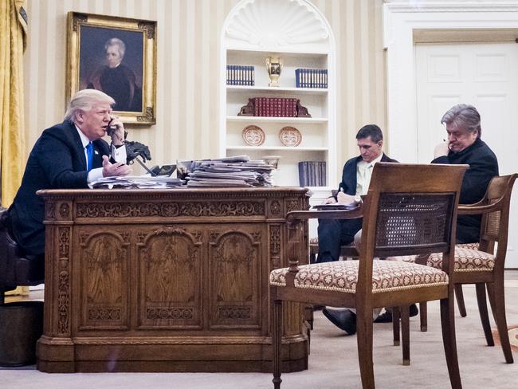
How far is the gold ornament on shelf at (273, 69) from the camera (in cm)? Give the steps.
Endpoints: (273, 55), (277, 86)
Real size ≈ 30.4 cm
Size in the image = √((277 − 273)² + (86 − 55)²) = 31 px
Focal length ≈ 610 px
Depth = focal length × real size / size in the image = 610 × 30.4 / 31 = 598.2 cm
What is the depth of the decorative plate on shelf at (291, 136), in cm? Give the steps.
Endpoints: (278, 136), (302, 136)
Real size ≈ 23.0 cm
Size in the image = 302 − 278 = 24 px
Depth = focal length × real size / size in the image = 610 × 23.0 / 24 = 584.6 cm
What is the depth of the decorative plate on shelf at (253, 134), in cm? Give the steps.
Endpoints: (241, 135), (265, 135)
Real size ≈ 23.0 cm
Size in the image = 265 − 241 = 24 px
Depth = focal length × real size / size in the image = 610 × 23.0 / 24 = 584.6 cm
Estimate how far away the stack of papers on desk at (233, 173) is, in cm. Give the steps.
Endpoints: (182, 172), (272, 170)
Real size ≈ 39.1 cm
Size in the image = √((272 − 182)² + (172 − 170)²) = 90 px
Depth = focal length × real size / size in the image = 610 × 39.1 / 90 = 265.0 cm
